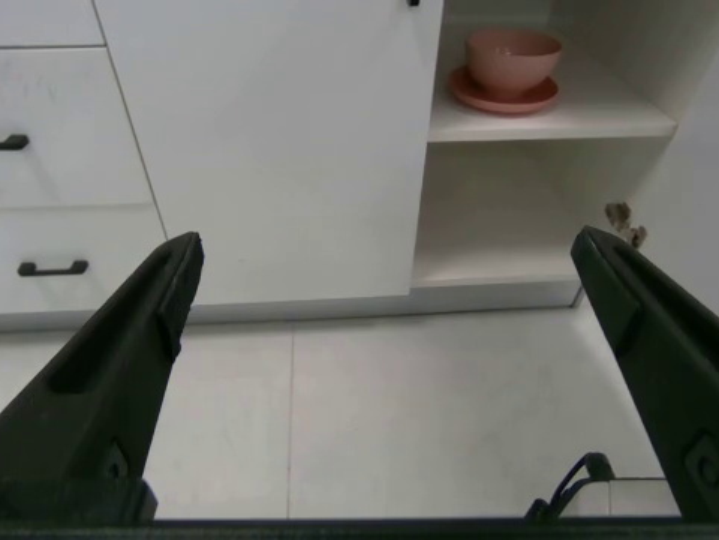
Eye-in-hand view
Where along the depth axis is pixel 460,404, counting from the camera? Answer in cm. Looks like 84.4 cm.
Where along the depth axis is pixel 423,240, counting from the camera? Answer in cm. Looks like 96.2 cm.
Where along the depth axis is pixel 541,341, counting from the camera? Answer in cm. Looks like 94.0 cm.
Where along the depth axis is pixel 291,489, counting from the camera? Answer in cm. Looks like 73.8 cm.
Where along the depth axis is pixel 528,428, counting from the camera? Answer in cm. Looks like 81.8 cm.
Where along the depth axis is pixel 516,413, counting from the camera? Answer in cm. Looks like 83.6 cm.
